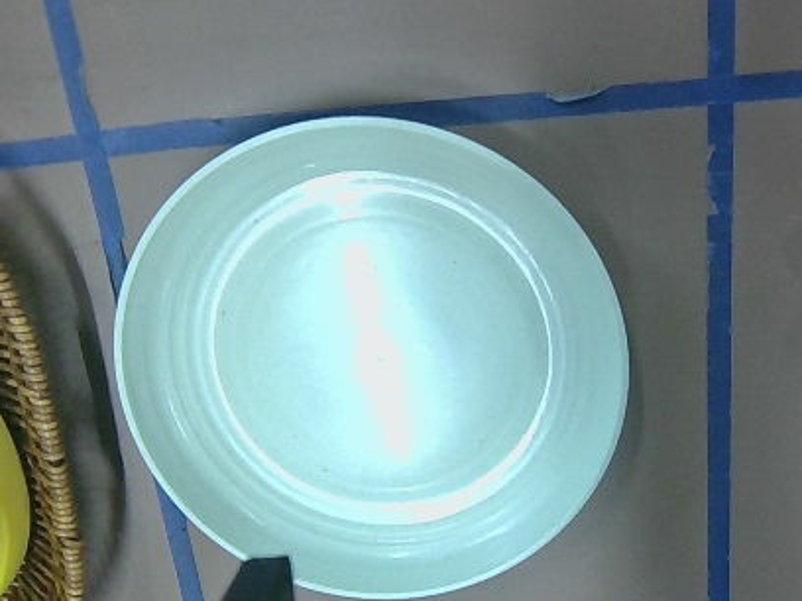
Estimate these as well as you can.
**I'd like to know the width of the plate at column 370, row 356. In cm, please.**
19.7 centimetres

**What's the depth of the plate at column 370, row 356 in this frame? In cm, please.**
36.8 centimetres

